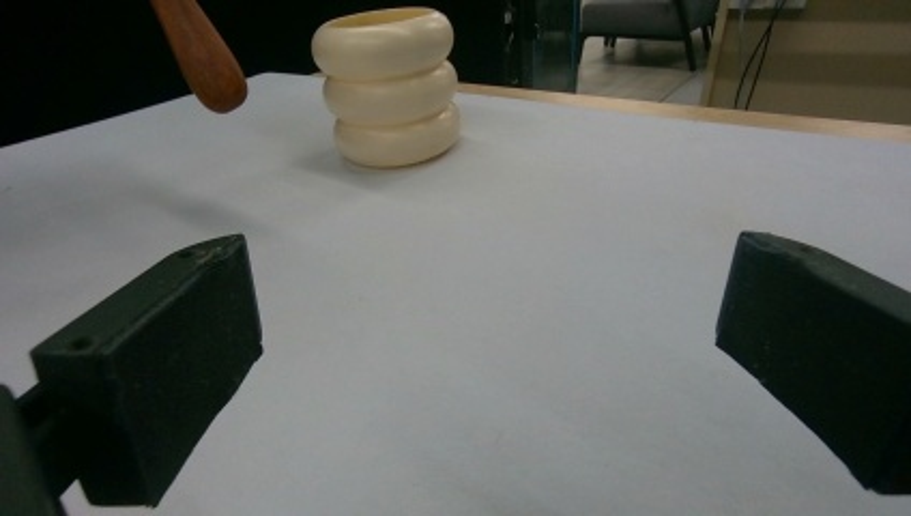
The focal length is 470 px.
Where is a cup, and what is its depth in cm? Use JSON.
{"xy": [392, 89], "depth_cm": 32.3}
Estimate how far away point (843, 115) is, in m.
1.20
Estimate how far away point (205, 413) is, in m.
0.07
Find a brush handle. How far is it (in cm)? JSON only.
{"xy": [200, 48], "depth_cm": 25.8}
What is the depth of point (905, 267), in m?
0.21
